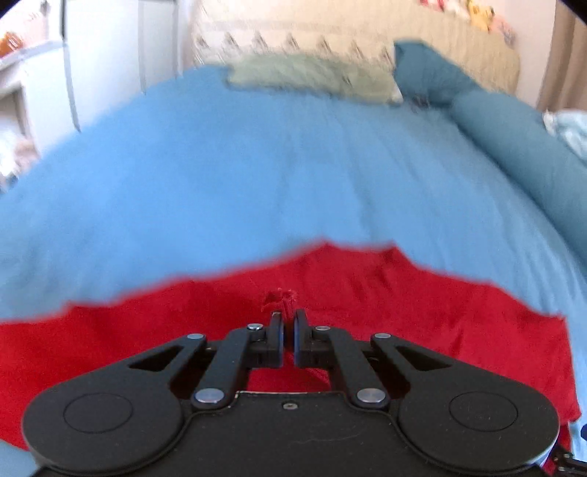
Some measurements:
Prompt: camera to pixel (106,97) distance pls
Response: 70cm

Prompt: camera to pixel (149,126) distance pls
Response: 52cm

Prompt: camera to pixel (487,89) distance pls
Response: 100cm

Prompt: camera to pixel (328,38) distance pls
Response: 96cm

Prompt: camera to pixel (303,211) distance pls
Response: 35cm

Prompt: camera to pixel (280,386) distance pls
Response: 18cm

